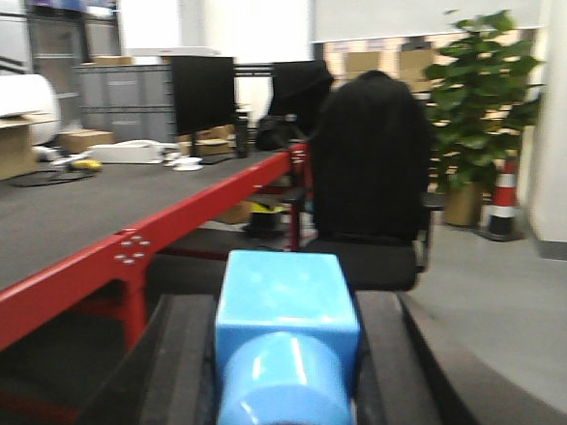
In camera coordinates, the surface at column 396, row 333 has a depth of 99 mm.
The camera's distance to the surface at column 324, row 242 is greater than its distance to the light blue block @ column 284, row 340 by 2005 mm.
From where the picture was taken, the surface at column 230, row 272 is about 112 mm away.
